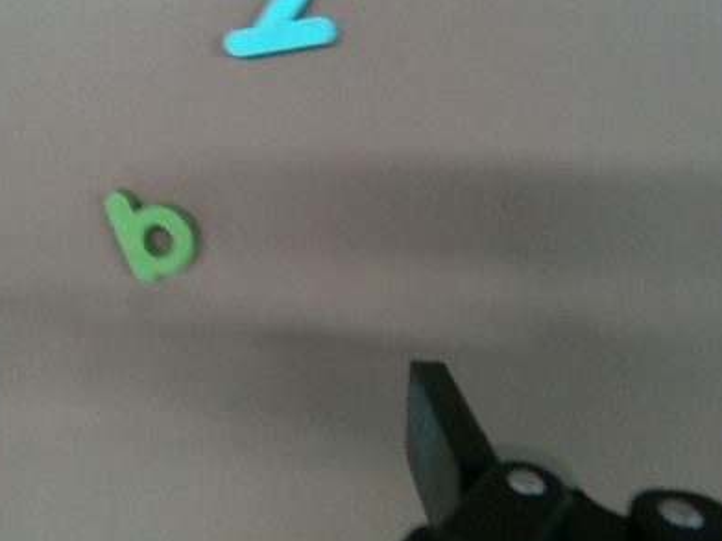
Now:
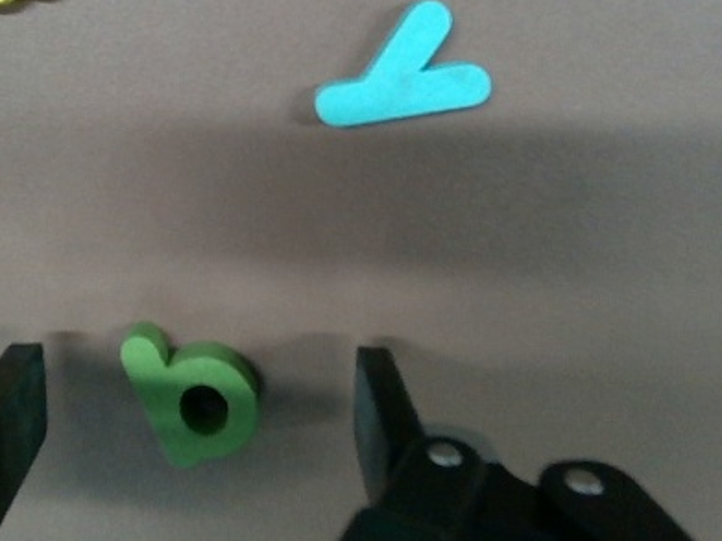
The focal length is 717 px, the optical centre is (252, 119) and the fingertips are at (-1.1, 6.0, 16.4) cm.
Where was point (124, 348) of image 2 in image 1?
[106, 200]
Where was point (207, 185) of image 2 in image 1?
[158, 96]
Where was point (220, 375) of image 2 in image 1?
[169, 219]
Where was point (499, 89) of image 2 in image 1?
[343, 33]
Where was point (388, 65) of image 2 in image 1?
[270, 18]
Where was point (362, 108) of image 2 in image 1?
[253, 45]
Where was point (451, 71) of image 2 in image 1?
[310, 21]
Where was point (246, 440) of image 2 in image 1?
[185, 259]
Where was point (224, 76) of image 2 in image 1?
[169, 27]
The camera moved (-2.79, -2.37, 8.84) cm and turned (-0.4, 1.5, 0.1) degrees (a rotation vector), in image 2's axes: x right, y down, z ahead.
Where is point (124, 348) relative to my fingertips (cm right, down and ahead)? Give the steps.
In image 1: (106, 200)
Lens distortion: small
Without the rotation = (106, 200) rotated by (0.4, -1.5, -0.1) degrees = (87, 196)
Parallax in y = 196 − 348 = -152 px
Pixels from centre = 196 − 119 = 77 px
Depth = (focal length × move down − pixels from centre × move ahead) / parallax = (717 × (-2.37) − 77 × 8.84) / (-152) = (-1699.29 − 680.68) / (-152) = -2379.97 / (-152) = 15.7 cm
Right of the camera = (x − centre x) × depth / focal length = (124 − 252) × 15.7 / 717 = -2.8 cm
Down from the camera = (y − centre y) × depth / focal length = (348 − 119) × 15.7 / 717 = 5.0 cm
Offset = (right, down, depth) − fingertips = (-2.8, 5.0, 15.7) − (-1.1, 6.0, 16.4) = (-1.7, -1.0, -0.7) cm
Is that point where the fingertips would close? maybe
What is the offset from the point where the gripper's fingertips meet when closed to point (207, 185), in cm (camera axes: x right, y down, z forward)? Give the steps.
In image 1: (158, 96)
Lens distortion: small
Without the rotation = (158, 96) rotated by (0.4, -1.5, -0.1) degrees = (139, 91)
Parallax in y = 91 − 185 = -94 px
Pixels from centre = 91 − 119 = -28 px
Depth = (focal length × move down − pixels from centre × move ahead) / parallax = (717 × (-2.37) − (-28) × 8.84) / (-94) = (-1699.29 − (-247.52)) / (-94) = -1451.77 / (-94) = 15.4 cm
Right of the camera = (x − centre x) × depth / focal length = (207 − 252) × 15.4 / 717 = -1.0 cm
Down from the camera = (y − centre y) × depth / focal length = (185 − 119) × 15.4 / 717 = 1.4 cm
Offset = (right, down, depth) − fingertips = (-1.0, 1.4, 15.4) − (-1.1, 6.0, 16.4) = (0.1, -4.6, -1.0) cm
Is that point where the fingertips would close? no
